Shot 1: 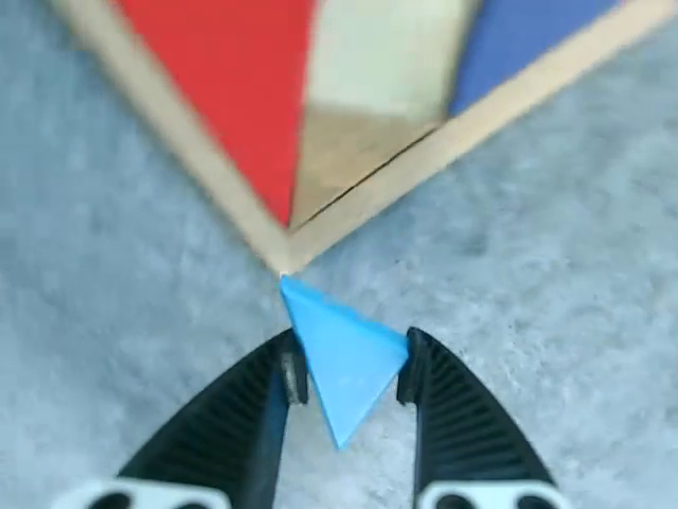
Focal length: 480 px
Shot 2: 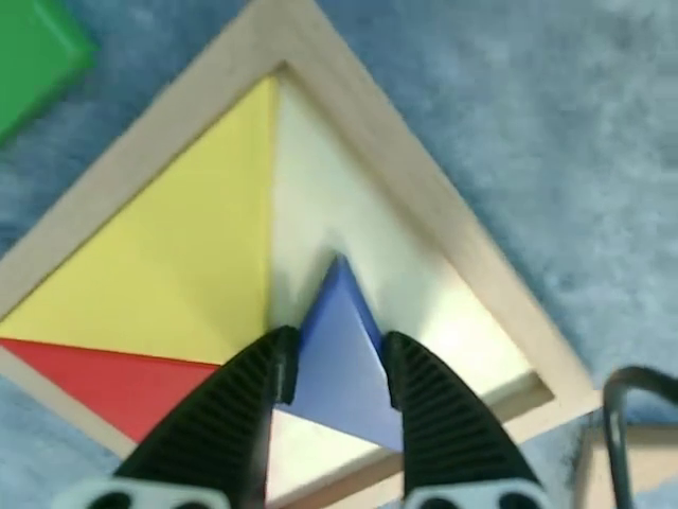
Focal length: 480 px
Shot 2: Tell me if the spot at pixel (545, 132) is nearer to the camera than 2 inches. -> no
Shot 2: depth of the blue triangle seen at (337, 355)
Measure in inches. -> The range from the camera to the blue triangle seen at (337, 355) is 4.6 inches.
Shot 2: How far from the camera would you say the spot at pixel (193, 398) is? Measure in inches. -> Along the camera's viewing axis, the spot at pixel (193, 398) is 3.6 inches out.
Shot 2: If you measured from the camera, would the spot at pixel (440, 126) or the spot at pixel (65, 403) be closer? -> In the depth comparison of the spot at pixel (440, 126) and the spot at pixel (65, 403), the closer one is the spot at pixel (440, 126).
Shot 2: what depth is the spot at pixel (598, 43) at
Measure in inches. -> The spot at pixel (598, 43) sits 3.5 inches from the camera.
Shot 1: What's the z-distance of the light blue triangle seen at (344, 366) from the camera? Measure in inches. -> The light blue triangle seen at (344, 366) sits 4.6 inches from the camera.
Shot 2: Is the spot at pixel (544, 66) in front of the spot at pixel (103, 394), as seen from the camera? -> yes
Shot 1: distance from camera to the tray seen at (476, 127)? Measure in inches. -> Looking through the camera, the tray seen at (476, 127) is about 4.9 inches away.
